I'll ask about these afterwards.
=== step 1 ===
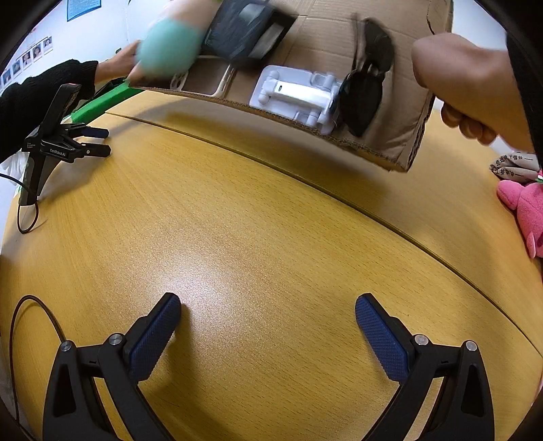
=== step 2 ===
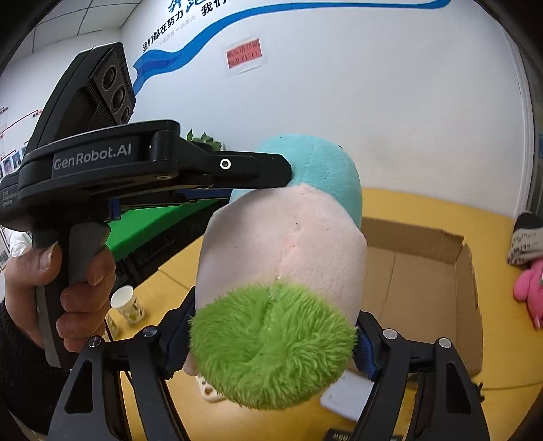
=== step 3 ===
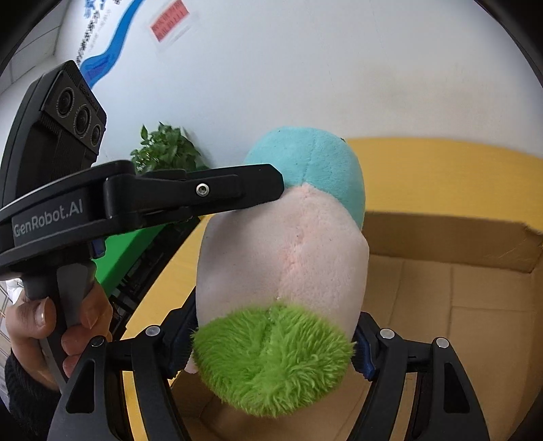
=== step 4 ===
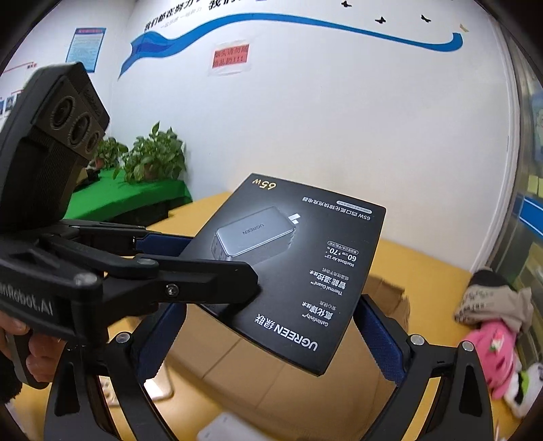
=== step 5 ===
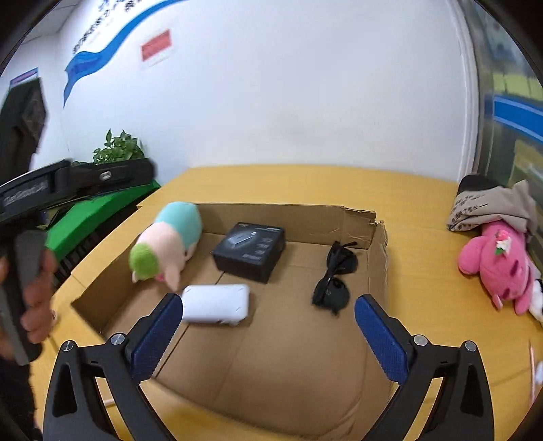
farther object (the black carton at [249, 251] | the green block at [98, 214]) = green block
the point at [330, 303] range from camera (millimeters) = 313
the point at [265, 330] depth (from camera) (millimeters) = 299
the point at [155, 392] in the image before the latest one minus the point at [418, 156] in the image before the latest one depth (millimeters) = -436
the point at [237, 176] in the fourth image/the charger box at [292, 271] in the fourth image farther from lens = point at [237, 176] in the fourth image
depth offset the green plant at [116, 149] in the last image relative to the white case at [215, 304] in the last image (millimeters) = 618
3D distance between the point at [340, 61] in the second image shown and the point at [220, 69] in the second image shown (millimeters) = 686
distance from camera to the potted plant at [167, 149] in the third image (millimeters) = 832
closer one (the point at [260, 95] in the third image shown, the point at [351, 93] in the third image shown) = point at [351, 93] in the third image shown
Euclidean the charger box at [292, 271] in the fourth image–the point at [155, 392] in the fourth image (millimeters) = 289
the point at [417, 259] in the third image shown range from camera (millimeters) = 260
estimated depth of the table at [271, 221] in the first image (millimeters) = 145
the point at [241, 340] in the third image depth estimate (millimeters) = 69
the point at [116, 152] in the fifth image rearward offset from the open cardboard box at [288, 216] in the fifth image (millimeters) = 488
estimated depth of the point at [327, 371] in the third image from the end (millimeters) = 63
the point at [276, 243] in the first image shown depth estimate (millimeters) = 133
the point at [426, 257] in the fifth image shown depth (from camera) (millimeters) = 375
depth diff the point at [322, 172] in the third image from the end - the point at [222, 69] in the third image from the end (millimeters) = -476
